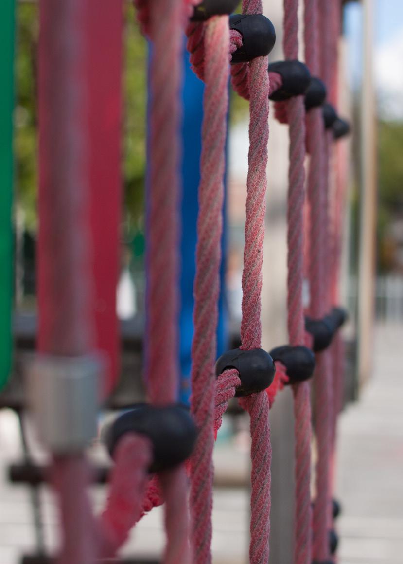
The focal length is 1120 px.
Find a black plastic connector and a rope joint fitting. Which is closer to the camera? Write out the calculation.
Black plastic connector: pixel (159, 432), depth ≈ 54.1 cm
Rope joint fitting: pixel (65, 399), depth ≈ 46.2 cm
Compare the depths: 46.2 < 54.1
Closer to the camera: rope joint fitting
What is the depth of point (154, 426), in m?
0.542
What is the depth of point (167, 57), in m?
0.540
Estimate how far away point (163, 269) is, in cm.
54.6
